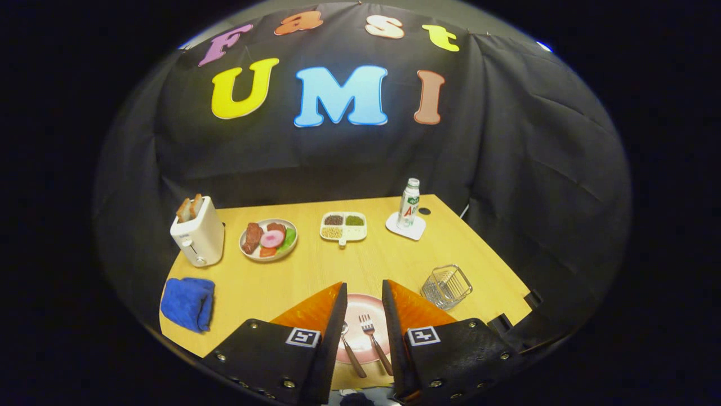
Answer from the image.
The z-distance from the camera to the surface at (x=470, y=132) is 73.3 cm.
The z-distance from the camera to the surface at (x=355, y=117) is 59.9 cm.
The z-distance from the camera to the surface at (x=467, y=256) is 52.4 cm.
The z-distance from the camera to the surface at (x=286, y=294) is 35.9 cm.
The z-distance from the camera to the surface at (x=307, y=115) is 55.2 cm.
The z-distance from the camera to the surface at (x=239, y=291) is 33.0 cm.
